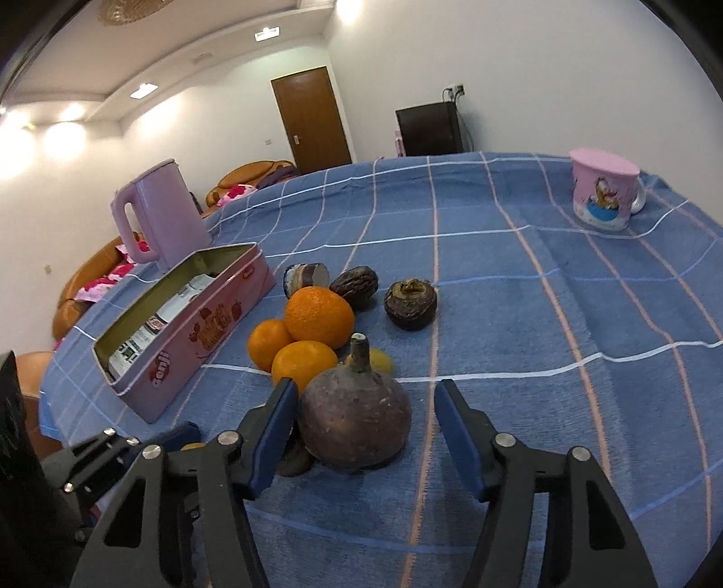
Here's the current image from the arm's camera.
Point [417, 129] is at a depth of 160.3 cm.
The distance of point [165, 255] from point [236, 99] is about 420.4 cm.
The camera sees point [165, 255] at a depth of 43.9 cm.
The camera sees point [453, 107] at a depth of 118.2 cm.
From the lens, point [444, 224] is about 30.4 cm away.
